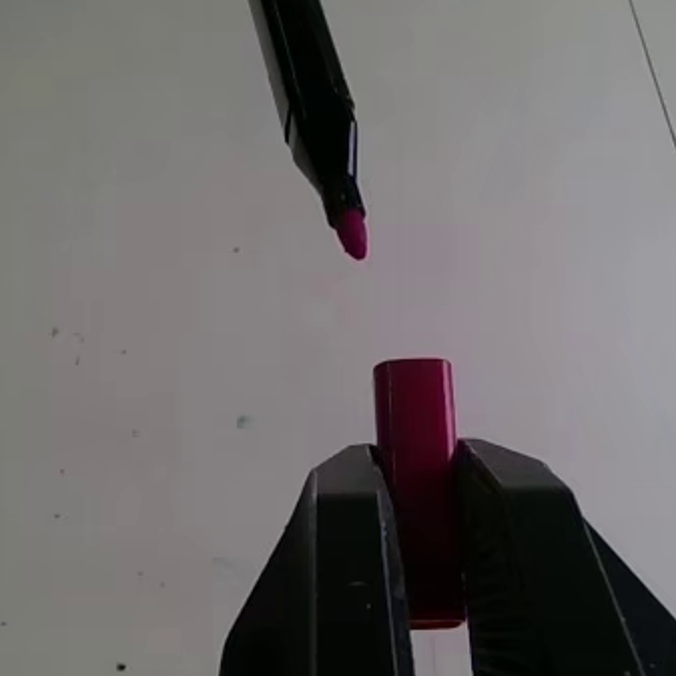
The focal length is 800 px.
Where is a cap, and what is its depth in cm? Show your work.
Position in the image: (416, 474)
Edges: (411, 360), (429, 628)
Span in pixels = sqrt((429 - 411)**2 + (628 - 360)**2) = 269 px
Real span ~ 3.3 cm
Distance = focal length * real span / span in pixels = 800 * 3.3 / 269 = 9.8 cm
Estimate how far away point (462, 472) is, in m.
0.094
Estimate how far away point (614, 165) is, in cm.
31.8
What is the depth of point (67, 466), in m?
0.195
